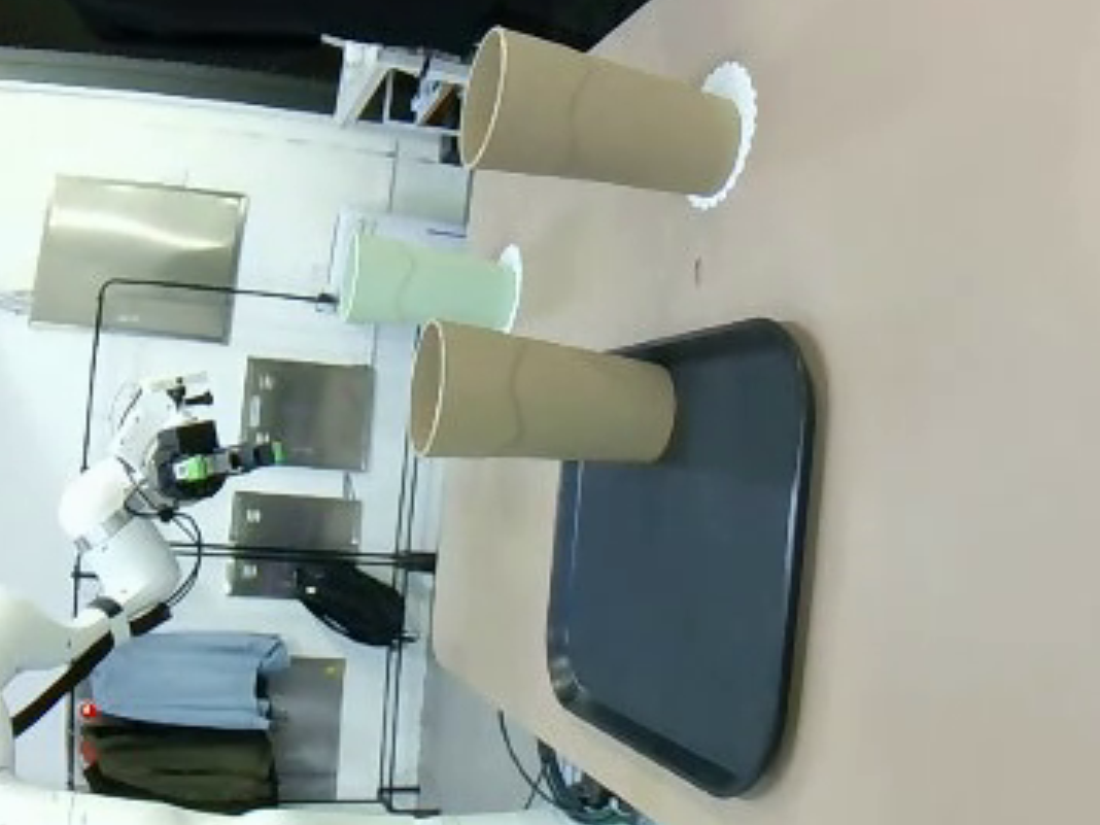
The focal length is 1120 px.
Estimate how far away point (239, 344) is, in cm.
421.8
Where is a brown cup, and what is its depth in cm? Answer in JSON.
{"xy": [492, 390], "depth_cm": 65.0}
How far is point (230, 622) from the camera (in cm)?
432.4
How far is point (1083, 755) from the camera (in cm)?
38.3
